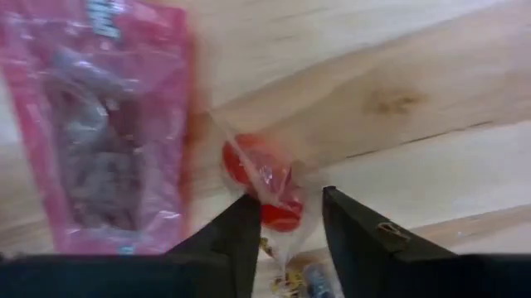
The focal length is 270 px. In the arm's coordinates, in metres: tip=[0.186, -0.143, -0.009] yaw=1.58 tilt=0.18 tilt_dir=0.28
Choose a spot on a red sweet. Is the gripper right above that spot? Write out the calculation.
Red sweet: at (260, 183)
Spot straight below the gripper: (292, 198)
Error right in the image ~ -0.013 m
Error up in the image ~ 0.011 m
Image right, in the arm's axes = (cos(yaw), sin(yaw)) = (cos(1.58), sin(1.58)) = (-0.009, 1.000)
Image up, in the arm's axes = (-sin(yaw), cos(yaw)) = (-1.000, -0.009)
Move = error right * image right + error up * image up = -0.013 * (-0.009, 1.000) + 0.011 * (-1.000, -0.009) = (-0.011, -0.013) m
Target = tip + move = (0.186, -0.143) + (-0.011, -0.013) = (0.175, -0.156) m
Length of the move = sqrt((-0.011)**2 + (-0.013)**2) = 0.017 m
Lined up (within 0.02 m)? 0.017 < 0.02, so yes
